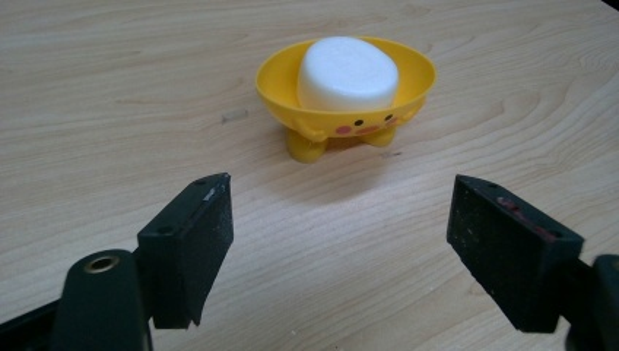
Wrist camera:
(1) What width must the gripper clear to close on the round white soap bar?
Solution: around 6.2 centimeters
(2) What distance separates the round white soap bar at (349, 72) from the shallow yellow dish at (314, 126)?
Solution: around 4.1 centimeters
